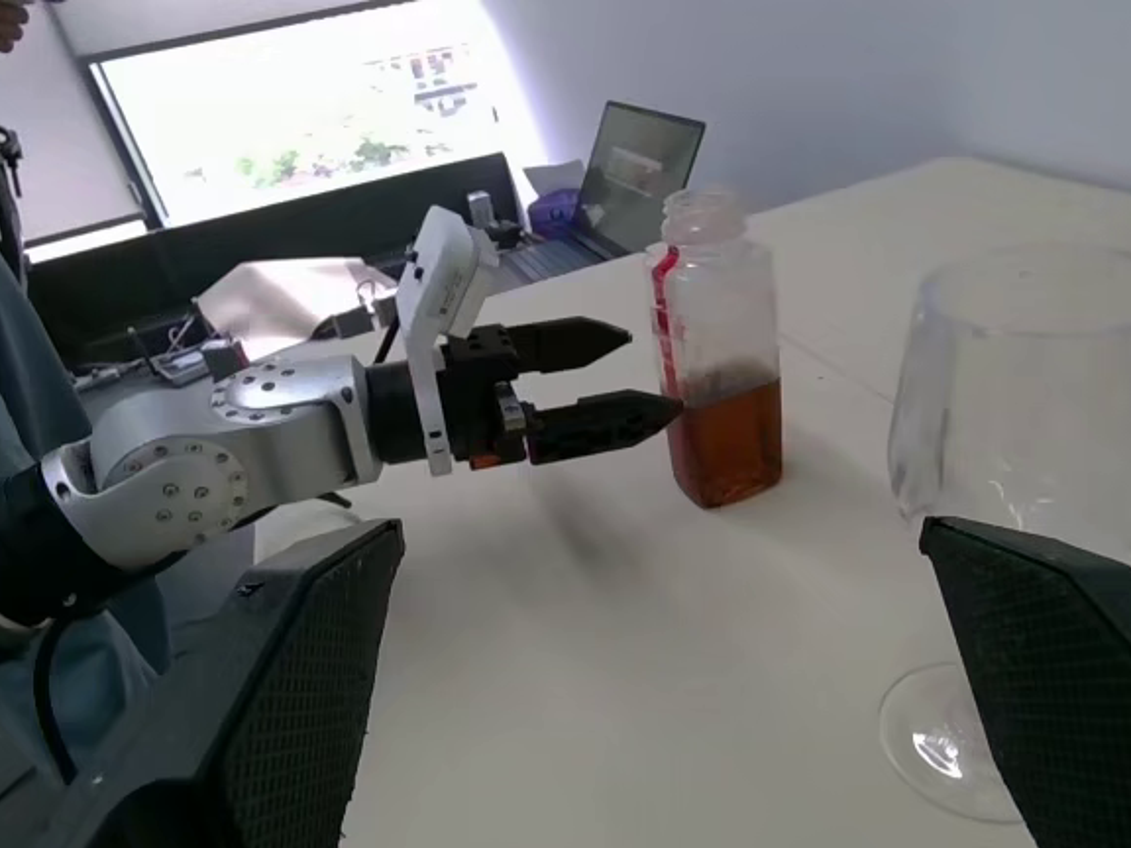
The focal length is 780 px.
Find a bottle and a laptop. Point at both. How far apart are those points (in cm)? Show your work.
Bottle: at (715, 318), depth ≈ 34.6 cm
Laptop: at (609, 214), depth ≈ 118.4 cm
Gap across the image ≈ 32.6 cm
Depth gap = 118.4 − 34.6 = 83.8 cm
Straight-line distance = √(gap across the image² + depth gap²) = √(32.6² + 83.8²) = 89.9 cm
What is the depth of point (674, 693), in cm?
31.8
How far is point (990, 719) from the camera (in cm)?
8.8
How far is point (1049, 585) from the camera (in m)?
0.08
